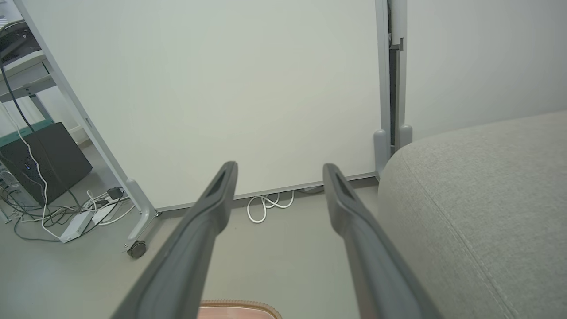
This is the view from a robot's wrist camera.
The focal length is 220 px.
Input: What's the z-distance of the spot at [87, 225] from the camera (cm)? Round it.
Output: The distance between the lens and the spot at [87, 225] is 109 centimeters.
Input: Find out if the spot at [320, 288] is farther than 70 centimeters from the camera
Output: Nope
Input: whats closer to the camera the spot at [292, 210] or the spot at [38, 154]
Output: Checking the spot at [292, 210] against the spot at [38, 154], the one with less depth is the spot at [292, 210].
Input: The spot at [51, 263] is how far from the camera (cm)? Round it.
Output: The spot at [51, 263] sits 90 centimeters from the camera.
